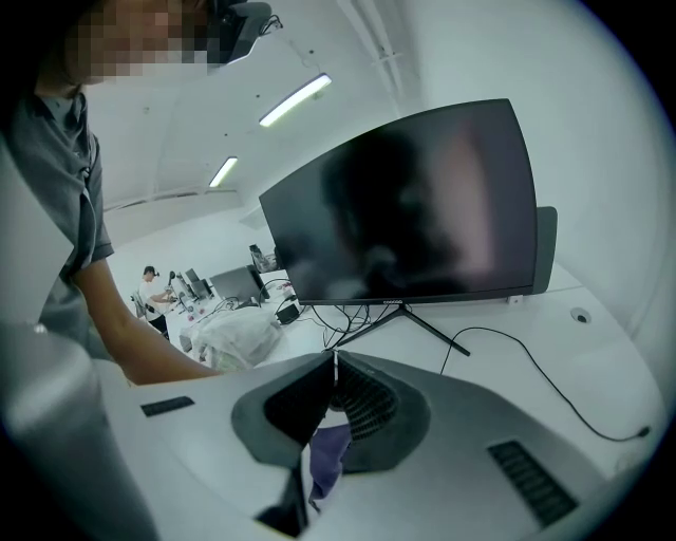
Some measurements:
For this image, determine the depth of point (283, 137). No need to be exact.
Answer:
Around 2.59 m.
For this image, determine the depth of point (228, 212). No need to be exact.
Answer:
Around 3.78 m.
For this image, determine the depth of the monitor at (413, 206). No need to be exact.
Answer:
Around 0.26 m.
